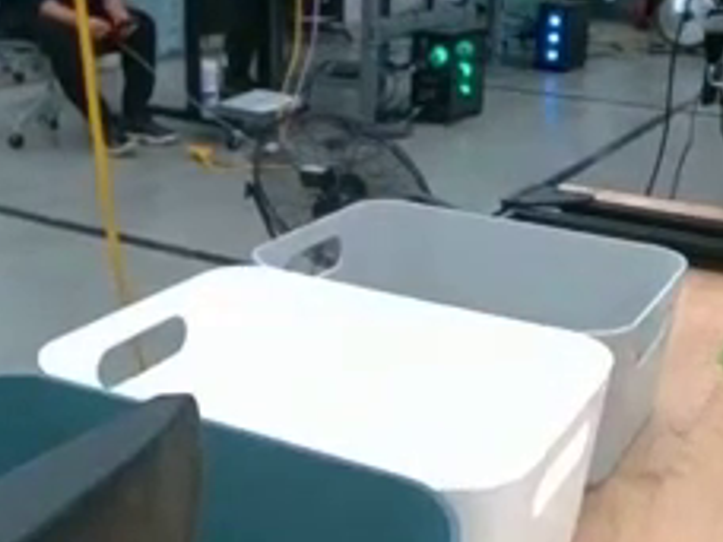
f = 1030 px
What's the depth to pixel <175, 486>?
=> Around 10 cm.
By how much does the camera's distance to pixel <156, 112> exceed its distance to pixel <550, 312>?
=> By about 437 cm.
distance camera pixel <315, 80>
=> That's 503 cm.
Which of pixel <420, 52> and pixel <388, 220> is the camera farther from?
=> Pixel <420, 52>, I'd say.
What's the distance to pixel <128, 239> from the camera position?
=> Around 344 cm.
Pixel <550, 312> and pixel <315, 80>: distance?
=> ~458 cm
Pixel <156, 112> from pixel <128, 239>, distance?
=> The distance is about 164 cm.
